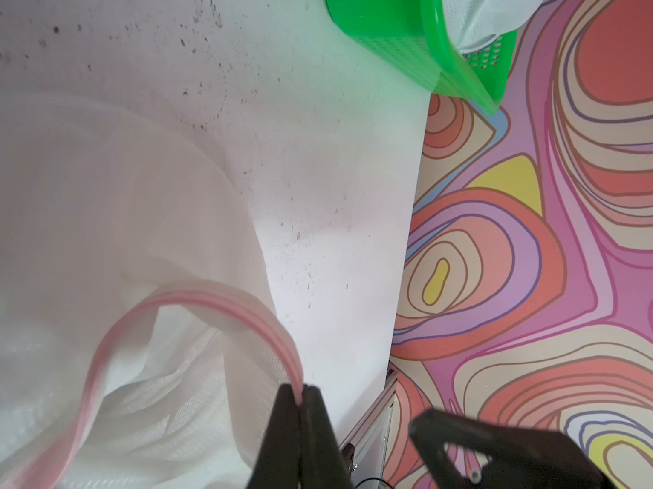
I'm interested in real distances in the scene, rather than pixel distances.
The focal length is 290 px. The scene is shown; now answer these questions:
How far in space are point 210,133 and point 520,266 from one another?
1.727 feet

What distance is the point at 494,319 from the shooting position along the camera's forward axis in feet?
1.76

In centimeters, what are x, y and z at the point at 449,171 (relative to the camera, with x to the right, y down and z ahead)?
(22.4, -12.7, 55.4)

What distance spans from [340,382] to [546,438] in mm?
277

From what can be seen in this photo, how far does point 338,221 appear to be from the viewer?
0.32m

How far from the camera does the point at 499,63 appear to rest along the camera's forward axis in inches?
16.98

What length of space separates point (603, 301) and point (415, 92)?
0.39m

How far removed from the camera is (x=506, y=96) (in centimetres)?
49.7

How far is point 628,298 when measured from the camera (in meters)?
0.44

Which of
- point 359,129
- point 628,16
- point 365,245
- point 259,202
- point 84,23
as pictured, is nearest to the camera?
point 84,23

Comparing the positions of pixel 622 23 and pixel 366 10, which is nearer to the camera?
pixel 366 10

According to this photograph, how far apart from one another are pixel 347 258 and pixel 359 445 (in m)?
0.36

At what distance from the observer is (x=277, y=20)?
19.2 cm

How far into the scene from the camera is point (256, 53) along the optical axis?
18.3cm

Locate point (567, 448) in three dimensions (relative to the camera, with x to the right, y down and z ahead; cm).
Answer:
(11.7, 9.4, 15.3)

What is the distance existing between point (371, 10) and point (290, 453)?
25.3 centimetres

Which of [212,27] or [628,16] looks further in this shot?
[628,16]

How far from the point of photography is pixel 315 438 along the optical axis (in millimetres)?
70

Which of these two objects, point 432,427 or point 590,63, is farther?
point 590,63

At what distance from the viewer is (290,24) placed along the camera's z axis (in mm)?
203

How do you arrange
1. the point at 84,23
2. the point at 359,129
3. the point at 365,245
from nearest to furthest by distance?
the point at 84,23, the point at 359,129, the point at 365,245

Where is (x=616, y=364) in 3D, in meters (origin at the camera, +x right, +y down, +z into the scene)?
(0.415, 0.162, 0.457)

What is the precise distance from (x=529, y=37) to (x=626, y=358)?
469mm
